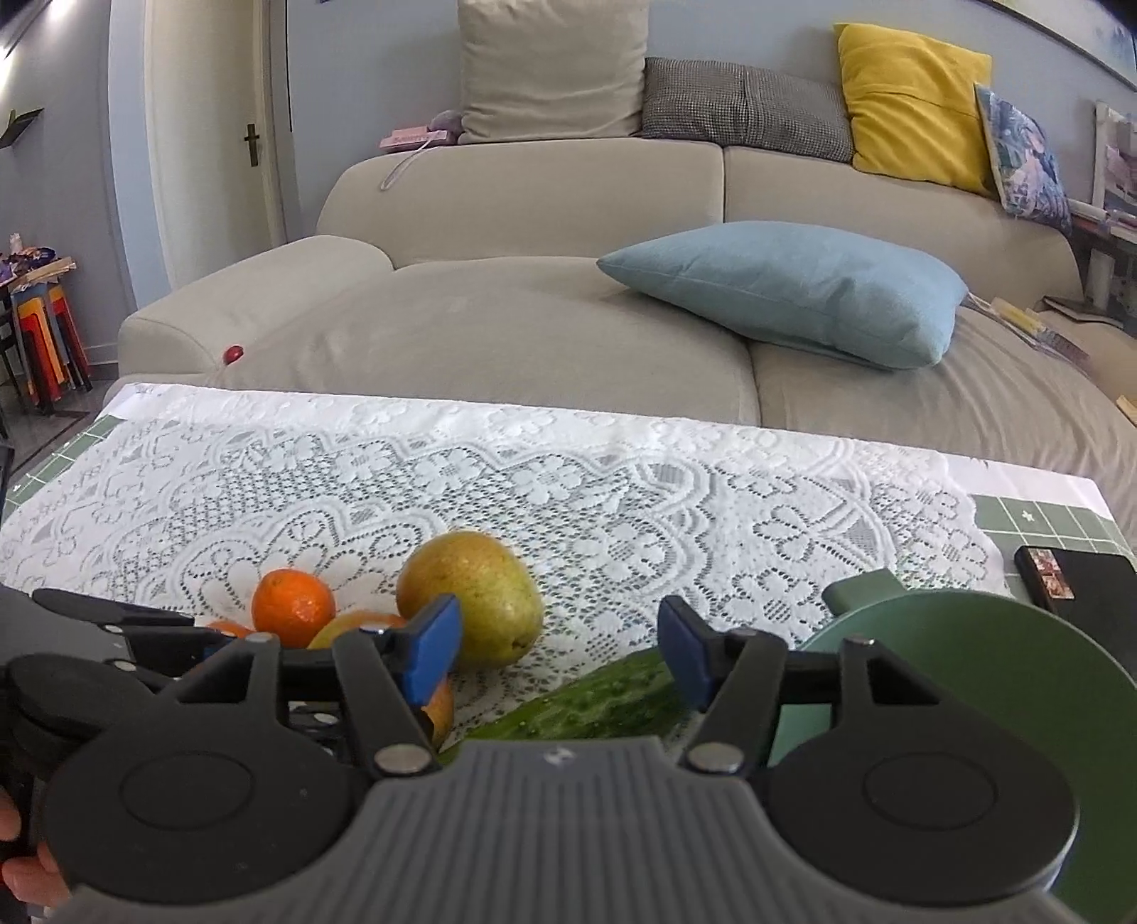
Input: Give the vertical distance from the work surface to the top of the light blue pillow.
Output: About 13.1 cm.
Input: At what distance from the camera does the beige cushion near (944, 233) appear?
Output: About 85.1 cm.
